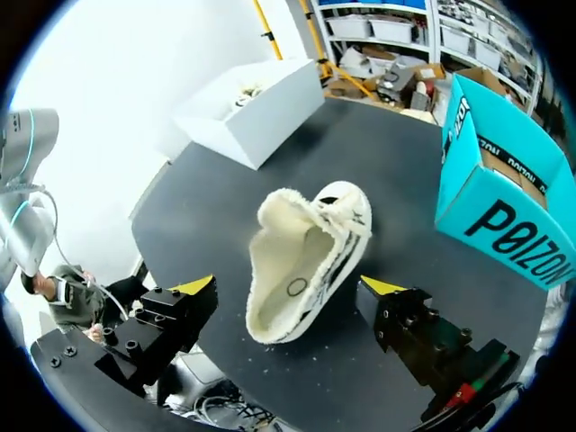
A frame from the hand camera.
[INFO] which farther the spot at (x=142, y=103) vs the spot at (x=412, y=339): the spot at (x=142, y=103)
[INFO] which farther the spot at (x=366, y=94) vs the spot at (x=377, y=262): the spot at (x=366, y=94)
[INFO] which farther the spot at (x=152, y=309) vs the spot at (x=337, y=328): the spot at (x=337, y=328)
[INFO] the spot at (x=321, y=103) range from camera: 46 cm
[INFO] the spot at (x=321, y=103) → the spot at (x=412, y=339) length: 55 cm
